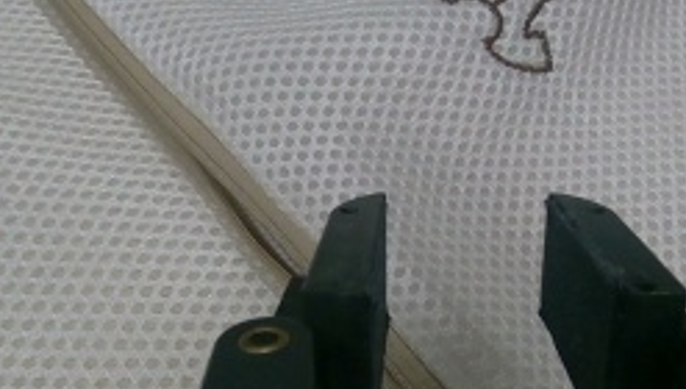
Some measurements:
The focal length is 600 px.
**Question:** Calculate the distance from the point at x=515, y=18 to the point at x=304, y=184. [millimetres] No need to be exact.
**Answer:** 73 mm

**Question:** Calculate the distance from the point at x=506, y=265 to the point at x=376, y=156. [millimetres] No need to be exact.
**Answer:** 41 mm

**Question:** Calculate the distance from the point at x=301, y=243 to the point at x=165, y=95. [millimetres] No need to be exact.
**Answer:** 64 mm

